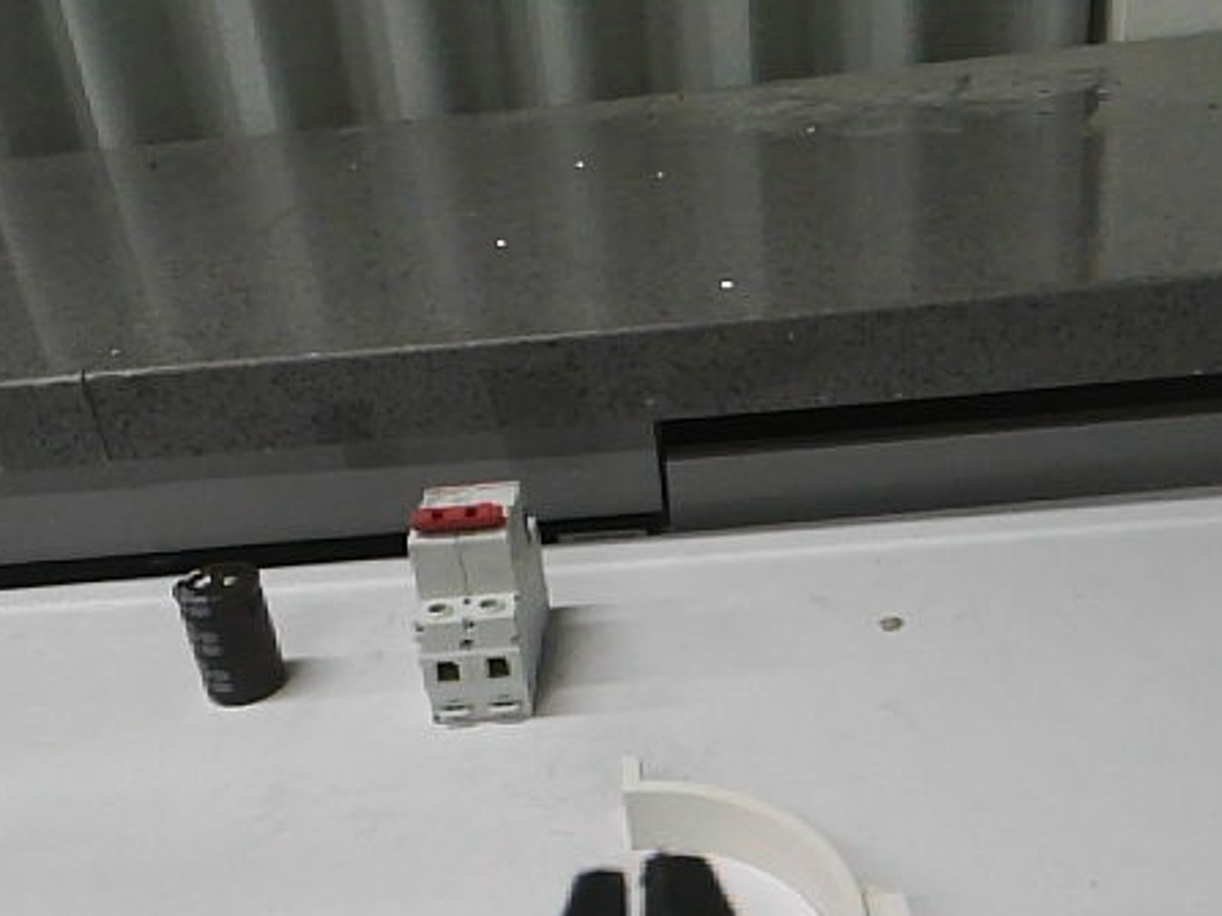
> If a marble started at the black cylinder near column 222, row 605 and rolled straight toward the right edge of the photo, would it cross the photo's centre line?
Yes
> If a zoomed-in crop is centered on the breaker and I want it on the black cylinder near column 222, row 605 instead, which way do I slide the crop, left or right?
Left
